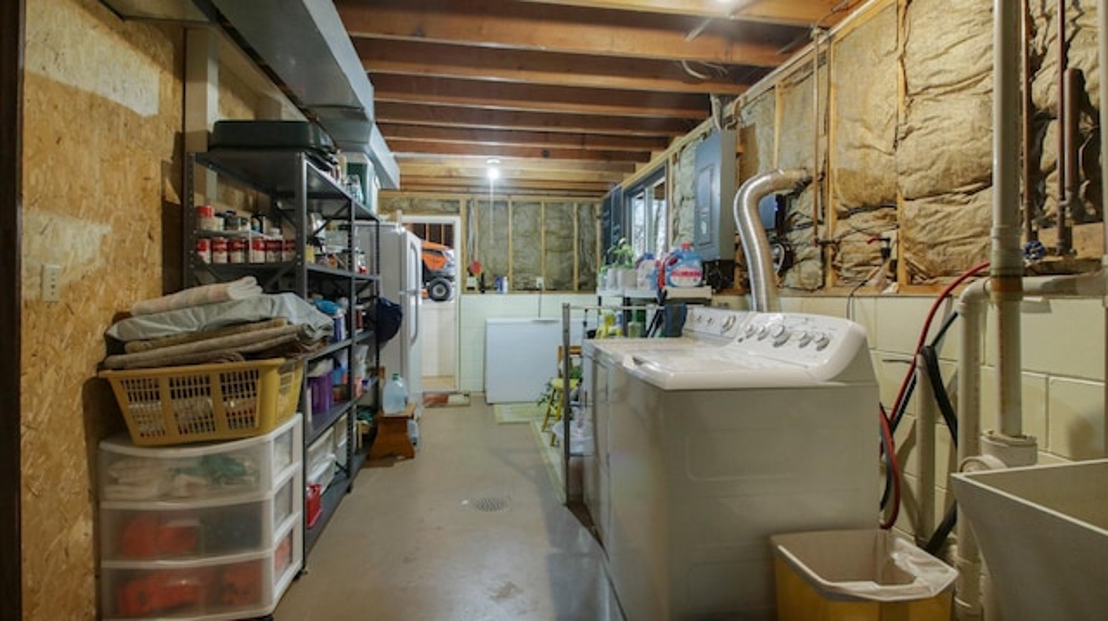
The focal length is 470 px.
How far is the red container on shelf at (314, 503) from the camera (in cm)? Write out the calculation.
Opposite edges: (314, 483), (314, 526)
Physical size ≈ 21.0 cm
Size in pixels = 526 − 483 = 43 px
Depth = focal length × physical size ÷ size in pixels = 470 × 21.0 ÷ 43 = 229.5 cm
